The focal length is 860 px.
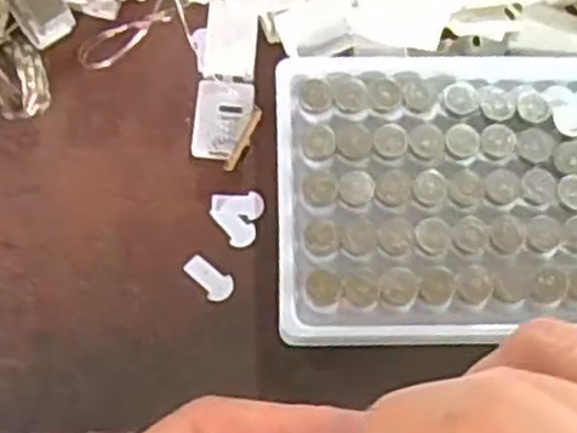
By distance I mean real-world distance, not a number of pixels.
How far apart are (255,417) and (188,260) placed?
0.303ft

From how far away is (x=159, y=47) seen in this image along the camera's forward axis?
0.996ft

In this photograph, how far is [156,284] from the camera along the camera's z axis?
0.921 ft

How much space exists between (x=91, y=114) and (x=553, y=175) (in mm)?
158

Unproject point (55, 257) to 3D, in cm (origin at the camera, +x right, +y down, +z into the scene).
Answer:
(-7.7, 1.4, 28.3)

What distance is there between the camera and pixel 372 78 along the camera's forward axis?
0.29 m

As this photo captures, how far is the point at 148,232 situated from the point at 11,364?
2.40 inches

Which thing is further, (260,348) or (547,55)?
(547,55)

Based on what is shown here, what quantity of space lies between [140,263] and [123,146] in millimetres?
44

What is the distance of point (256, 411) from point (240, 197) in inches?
4.13

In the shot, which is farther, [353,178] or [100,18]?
[100,18]

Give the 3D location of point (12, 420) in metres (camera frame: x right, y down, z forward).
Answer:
(-0.086, 0.064, 0.265)

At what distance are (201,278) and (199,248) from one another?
0.035ft

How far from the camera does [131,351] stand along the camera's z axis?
0.27 meters

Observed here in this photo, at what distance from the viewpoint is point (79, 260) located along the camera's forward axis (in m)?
0.28

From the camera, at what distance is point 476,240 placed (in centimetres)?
26.9

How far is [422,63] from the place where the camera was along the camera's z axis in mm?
298

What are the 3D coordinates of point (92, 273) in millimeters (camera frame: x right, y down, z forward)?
(-65, 19, 282)

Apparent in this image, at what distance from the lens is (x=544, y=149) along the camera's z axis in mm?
280

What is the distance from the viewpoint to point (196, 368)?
10.72 inches
